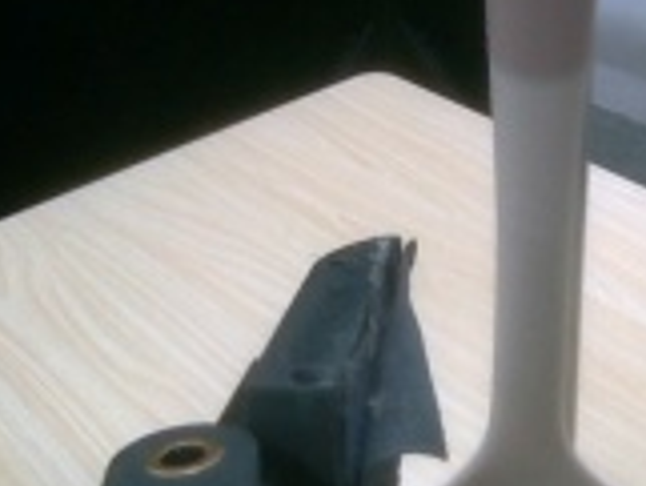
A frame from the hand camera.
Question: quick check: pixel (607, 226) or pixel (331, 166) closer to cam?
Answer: Pixel (607, 226).

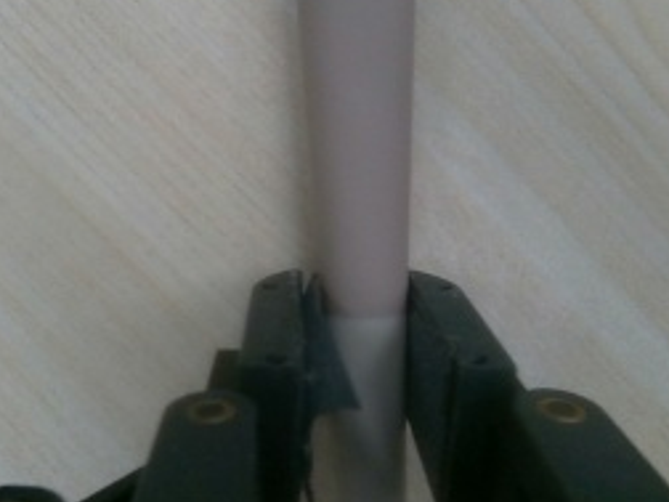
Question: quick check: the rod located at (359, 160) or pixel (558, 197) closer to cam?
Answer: The rod located at (359, 160).

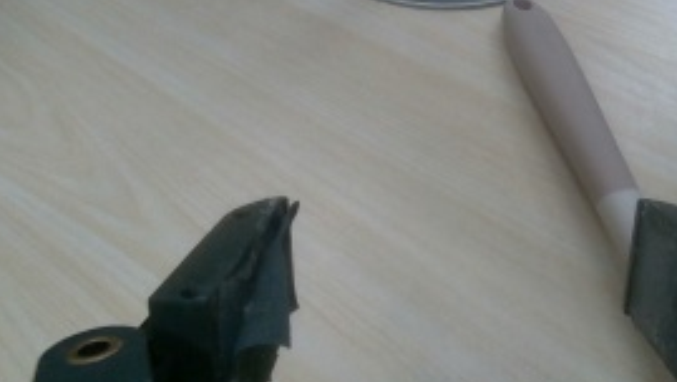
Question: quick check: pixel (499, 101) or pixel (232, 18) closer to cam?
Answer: Pixel (499, 101).

